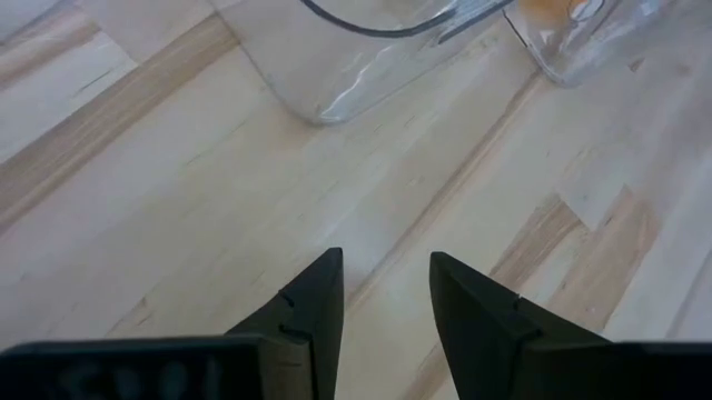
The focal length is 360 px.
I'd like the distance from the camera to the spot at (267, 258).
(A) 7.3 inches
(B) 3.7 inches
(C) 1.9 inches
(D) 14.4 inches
A
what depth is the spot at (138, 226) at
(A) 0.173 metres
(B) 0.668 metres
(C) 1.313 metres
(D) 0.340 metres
A
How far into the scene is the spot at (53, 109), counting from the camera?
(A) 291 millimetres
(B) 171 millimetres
B
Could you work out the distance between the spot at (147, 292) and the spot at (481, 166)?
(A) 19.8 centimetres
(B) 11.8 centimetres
A
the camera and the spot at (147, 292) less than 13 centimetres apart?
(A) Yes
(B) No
B
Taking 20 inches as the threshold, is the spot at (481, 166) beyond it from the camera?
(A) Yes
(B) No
B
